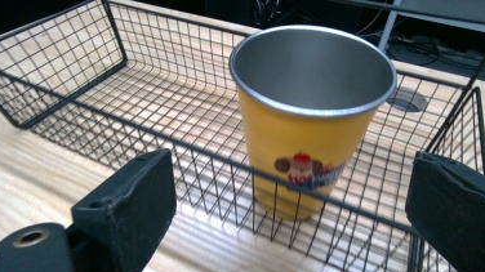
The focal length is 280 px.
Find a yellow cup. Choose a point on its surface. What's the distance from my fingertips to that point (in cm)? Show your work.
Where the fingertips would meet: pixel (288, 170), depth ≈ 11.2 cm
Yellow cup: pixel (310, 116), depth ≈ 11.8 cm
Ahead = object depth - fingertip depth = 11.8 - 11.2 = 0.6 cm
Right of the fingertips ≈ 0.9 cm
Down from the fingertips ≈ -2.2 cm
Total distance = sqrt(ahead^2 + right^2 + down^2) = sqrt(0.6^2 + 0.9^2 + (-2.2)^2) = 2.5 cm
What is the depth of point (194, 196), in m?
0.225
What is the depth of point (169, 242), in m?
0.199
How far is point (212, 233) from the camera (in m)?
0.204
